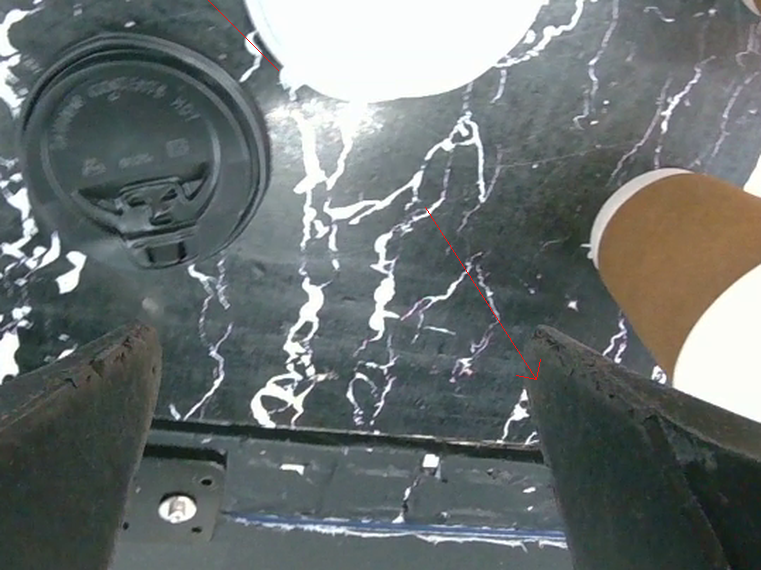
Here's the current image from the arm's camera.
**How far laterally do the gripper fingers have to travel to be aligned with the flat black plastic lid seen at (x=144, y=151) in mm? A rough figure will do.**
71 to the left

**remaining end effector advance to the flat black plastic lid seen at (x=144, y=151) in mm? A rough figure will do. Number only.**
86

